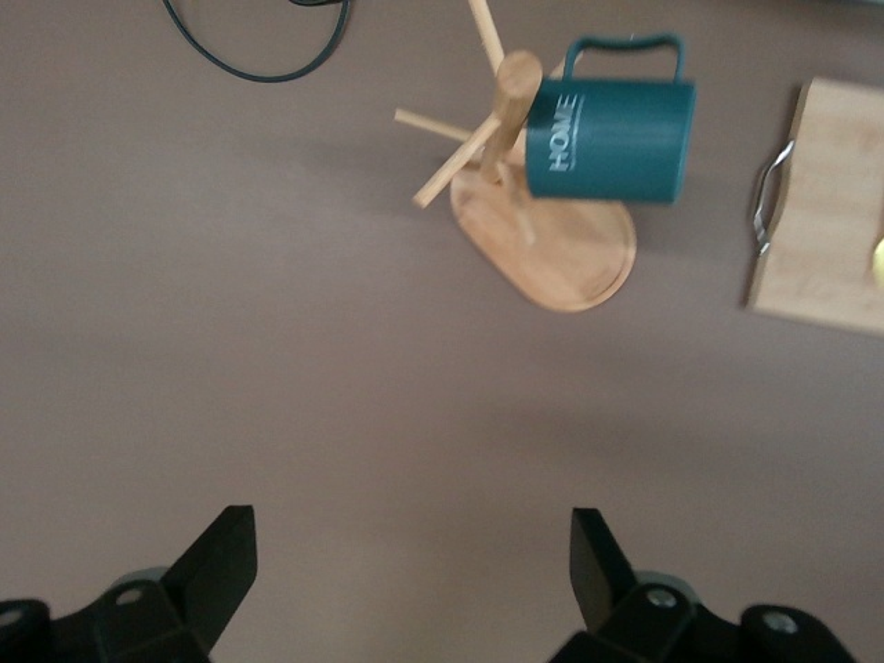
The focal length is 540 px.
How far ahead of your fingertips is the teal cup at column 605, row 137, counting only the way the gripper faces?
18.2 centimetres

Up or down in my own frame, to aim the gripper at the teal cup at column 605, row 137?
up

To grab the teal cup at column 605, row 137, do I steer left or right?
right

